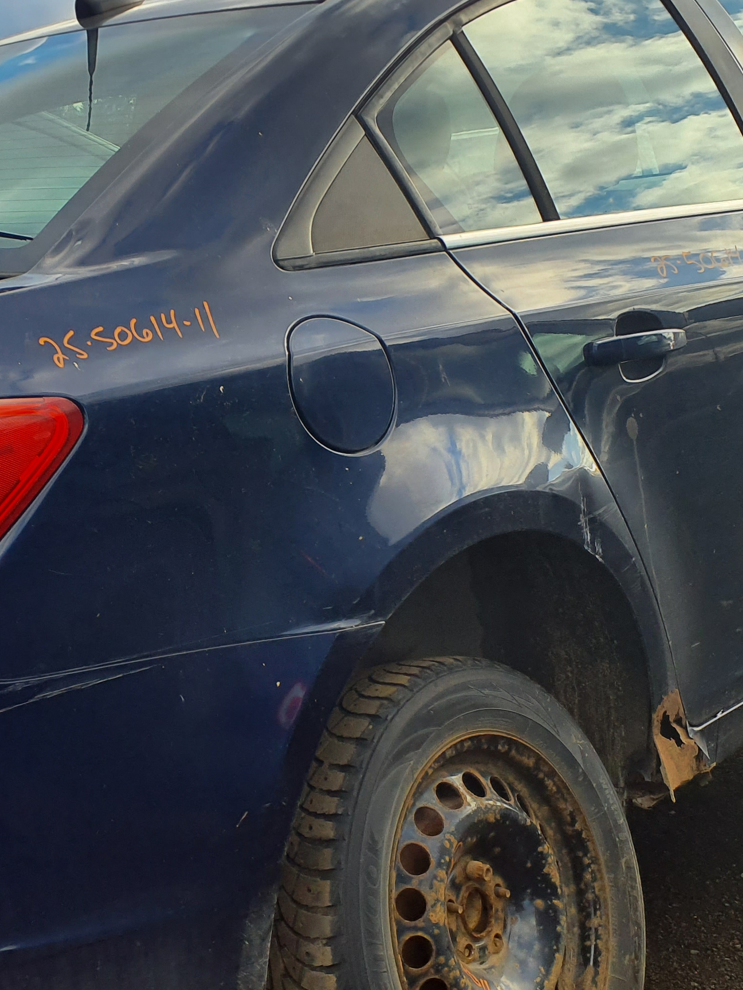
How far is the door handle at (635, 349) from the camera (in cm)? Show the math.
Edge pixels: (584, 355), (686, 339)
Real span: about 13.6 cm
Apparent span = sqrt((686 - 584)^2 + (355 - 339)^2) = 103 px
Focal length: about 1490 px
Depth = focal length * real span / apparent span = 1490 * 13.6 / 103 = 196.7 cm
